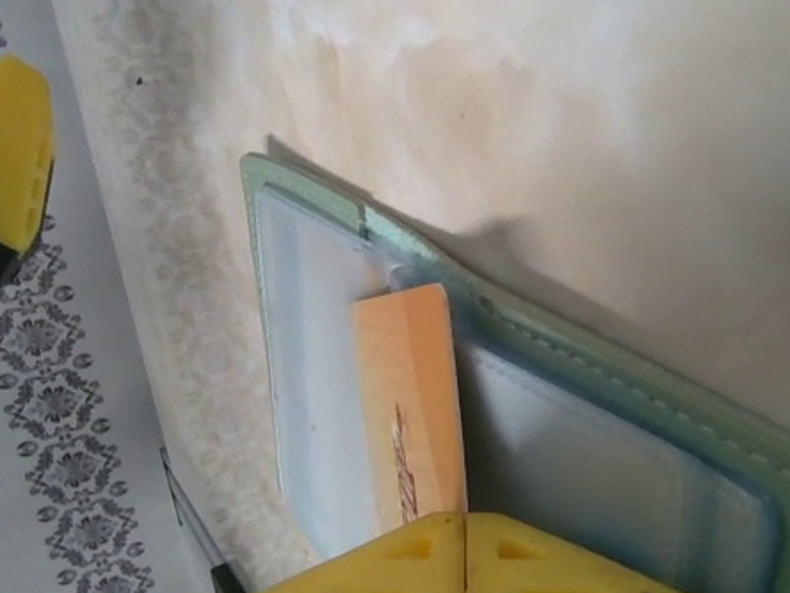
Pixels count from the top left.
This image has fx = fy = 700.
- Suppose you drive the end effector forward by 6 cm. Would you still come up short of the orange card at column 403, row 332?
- No
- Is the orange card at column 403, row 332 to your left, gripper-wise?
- Yes
